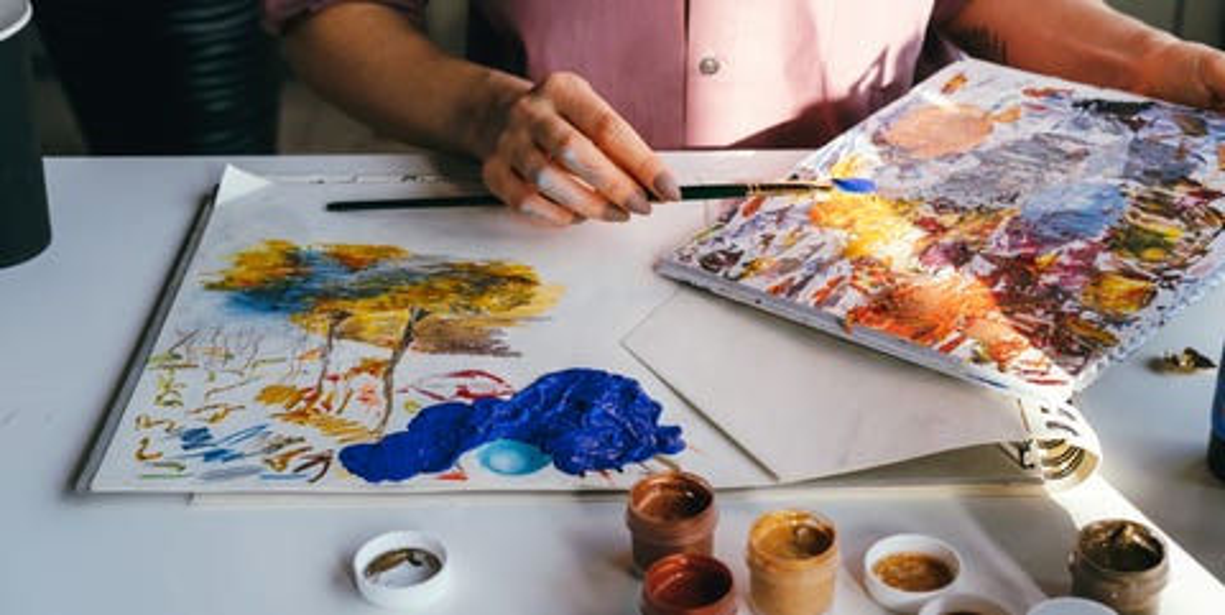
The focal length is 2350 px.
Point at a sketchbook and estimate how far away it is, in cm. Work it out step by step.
Pixel: (516, 363)
Endpoints: (149, 325), (1091, 432)
Size in the image = sqrt((1091 - 149)**2 + (432 - 325)**2) = 948 px
Actual size ~ 38.5 cm
Depth = focal length * actual size / size in the image = 2350 * 38.5 / 948 = 95.4 cm
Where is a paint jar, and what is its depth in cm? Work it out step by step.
Pixel: (669, 516)
Endpoints: (634, 547), (710, 488)
Size in the image = sqrt((710 - 634)**2 + (547 - 488)**2) = 96 px
Actual size ~ 3.5 cm
Depth = focal length * actual size / size in the image = 2350 * 3.5 / 96 = 85.7 cm
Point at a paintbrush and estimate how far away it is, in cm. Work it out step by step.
Pixel: (687, 195)
Endpoints: (325, 205), (871, 185)
Size in the image = sqrt((871 - 325)**2 + (205 - 185)**2) = 546 px
Actual size ~ 25.2 cm
Depth = focal length * actual size / size in the image = 2350 * 25.2 / 546 = 108.5 cm
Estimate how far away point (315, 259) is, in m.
1.061
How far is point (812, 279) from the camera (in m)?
1.004
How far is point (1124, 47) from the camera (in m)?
1.179
